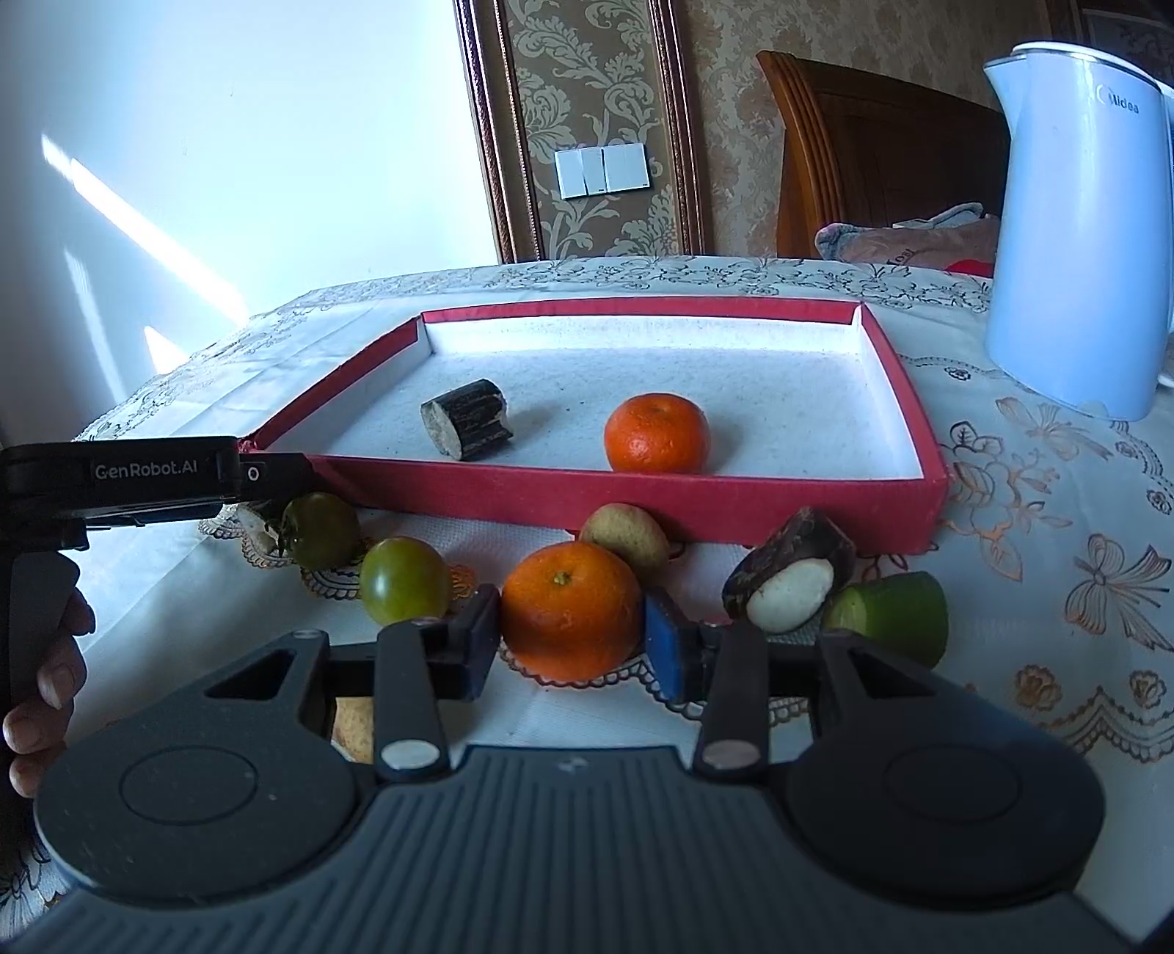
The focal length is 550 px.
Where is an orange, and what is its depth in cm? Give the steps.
Position in the image: (657, 434)
Edges: (604, 433), (709, 433)
Apparent size = 709 - 604 = 105 px
Real size ≈ 4.2 cm
Distance = focal length * real size / apparent size = 550 * 4.2 / 105 = 22.0 cm
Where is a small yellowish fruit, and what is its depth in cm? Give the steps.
Position in the image: (628, 536)
Edges: (594, 512), (667, 563)
Apparent size = sqrt((667 - 594)^2 + (563 - 512)^2) = 89 px
Real size ≈ 2.9 cm
Distance = focal length * real size / apparent size = 550 * 2.9 / 89 = 17.9 cm
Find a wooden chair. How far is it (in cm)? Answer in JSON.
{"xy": [866, 155], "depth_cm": 95.7}
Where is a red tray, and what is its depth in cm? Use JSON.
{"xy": [602, 500], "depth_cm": 19.1}
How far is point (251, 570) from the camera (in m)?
0.22
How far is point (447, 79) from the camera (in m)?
0.74
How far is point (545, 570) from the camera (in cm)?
13.5
